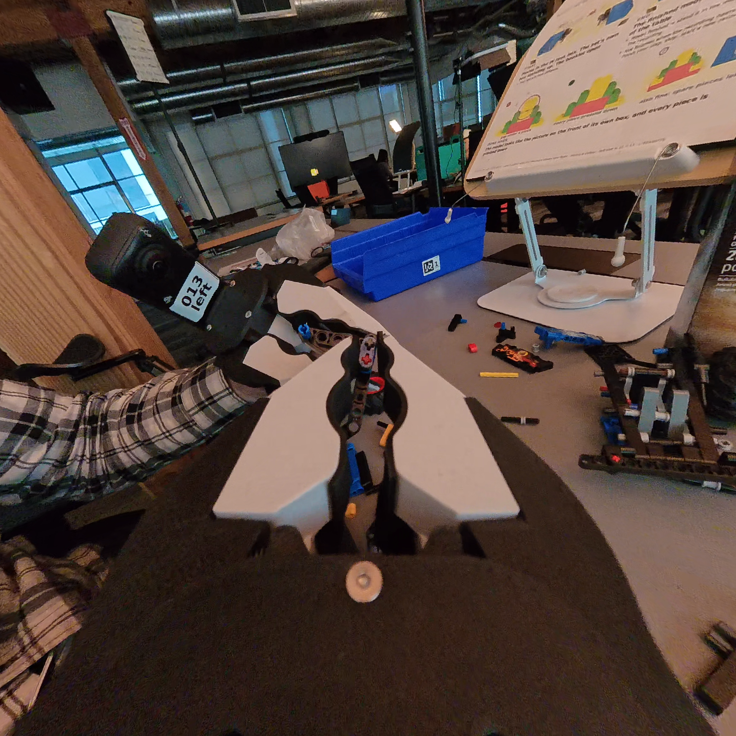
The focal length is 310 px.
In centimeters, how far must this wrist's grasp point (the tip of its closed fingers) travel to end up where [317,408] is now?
6.9

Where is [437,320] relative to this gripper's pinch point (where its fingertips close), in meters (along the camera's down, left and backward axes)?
(-0.061, -0.110, -0.343)

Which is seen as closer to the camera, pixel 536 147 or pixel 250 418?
pixel 250 418

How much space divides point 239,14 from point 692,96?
196.50 inches

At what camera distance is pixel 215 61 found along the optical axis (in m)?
4.300

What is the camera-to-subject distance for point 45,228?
1.628ft

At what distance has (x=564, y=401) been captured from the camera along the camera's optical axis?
0.964 feet

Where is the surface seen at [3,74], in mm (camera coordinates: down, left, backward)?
(-3525, 4371, -3705)

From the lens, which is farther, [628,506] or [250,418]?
[628,506]

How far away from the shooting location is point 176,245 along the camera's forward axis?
0.200 m

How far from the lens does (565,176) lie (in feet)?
1.091

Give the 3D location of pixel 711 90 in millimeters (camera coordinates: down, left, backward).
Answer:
(-229, -284, -255)

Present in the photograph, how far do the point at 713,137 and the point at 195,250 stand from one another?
2131 mm

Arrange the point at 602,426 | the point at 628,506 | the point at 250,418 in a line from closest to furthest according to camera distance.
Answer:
the point at 250,418, the point at 628,506, the point at 602,426

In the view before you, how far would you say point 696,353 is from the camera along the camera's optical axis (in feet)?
0.743

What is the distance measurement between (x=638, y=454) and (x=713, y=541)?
5.6 centimetres

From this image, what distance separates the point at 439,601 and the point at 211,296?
0.840 feet

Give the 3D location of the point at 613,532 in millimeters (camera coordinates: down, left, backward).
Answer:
(105, -156, -196)

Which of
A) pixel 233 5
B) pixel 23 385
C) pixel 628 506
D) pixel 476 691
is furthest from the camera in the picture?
pixel 233 5

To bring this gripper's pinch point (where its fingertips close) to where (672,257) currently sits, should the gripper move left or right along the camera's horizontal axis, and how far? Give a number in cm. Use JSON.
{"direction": "right", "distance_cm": 46.9}

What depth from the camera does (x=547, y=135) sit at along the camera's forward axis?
368mm

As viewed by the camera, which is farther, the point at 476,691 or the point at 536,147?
the point at 536,147

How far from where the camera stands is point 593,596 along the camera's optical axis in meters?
0.051

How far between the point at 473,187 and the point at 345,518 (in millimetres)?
468

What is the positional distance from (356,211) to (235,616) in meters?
5.463

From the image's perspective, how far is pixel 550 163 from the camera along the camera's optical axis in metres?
0.343

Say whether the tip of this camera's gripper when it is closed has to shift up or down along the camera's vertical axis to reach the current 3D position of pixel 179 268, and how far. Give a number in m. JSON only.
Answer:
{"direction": "up", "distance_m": 0.052}
